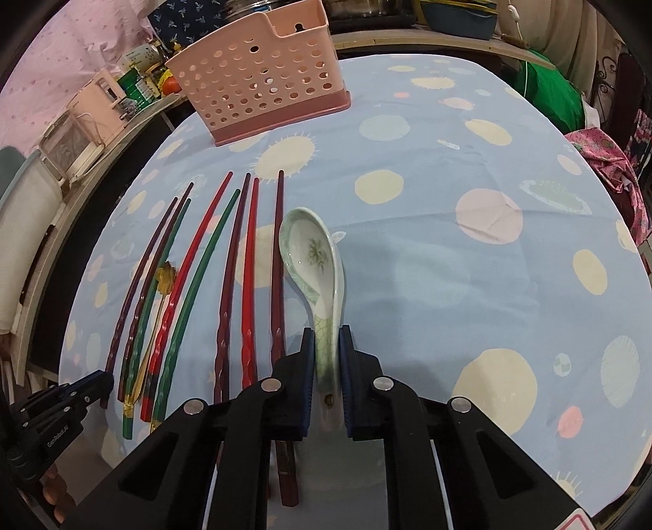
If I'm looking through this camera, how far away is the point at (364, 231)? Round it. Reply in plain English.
The range from the camera to the point at (364, 231) is 15 centimetres.
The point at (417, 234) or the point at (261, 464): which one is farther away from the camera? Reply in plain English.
Out of the point at (417, 234) and the point at (261, 464), the one further from the camera is the point at (417, 234).
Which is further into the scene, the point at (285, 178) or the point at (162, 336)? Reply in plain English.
Between the point at (285, 178) and the point at (162, 336), the more distant from the lens is the point at (285, 178).
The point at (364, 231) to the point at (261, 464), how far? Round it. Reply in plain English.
The straight-line distance between the point at (364, 231) and the point at (261, 464) is 14 centimetres.
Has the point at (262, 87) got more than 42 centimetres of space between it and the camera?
no
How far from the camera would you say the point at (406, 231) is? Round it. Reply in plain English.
Measured from the camera, the point at (406, 231) is 15 centimetres away.
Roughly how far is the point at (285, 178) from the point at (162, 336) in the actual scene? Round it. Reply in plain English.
The distance from the point at (285, 178) to the point at (162, 336) is 16 centimetres.
